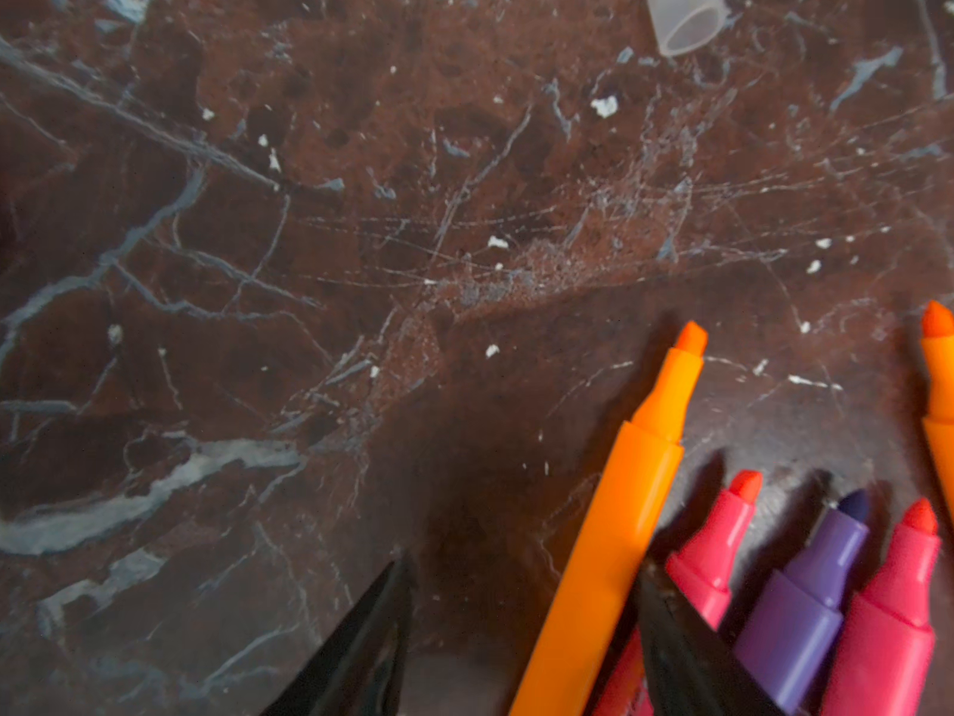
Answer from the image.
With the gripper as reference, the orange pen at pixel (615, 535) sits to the right.
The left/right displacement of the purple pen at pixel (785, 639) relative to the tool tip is 0.06m right.
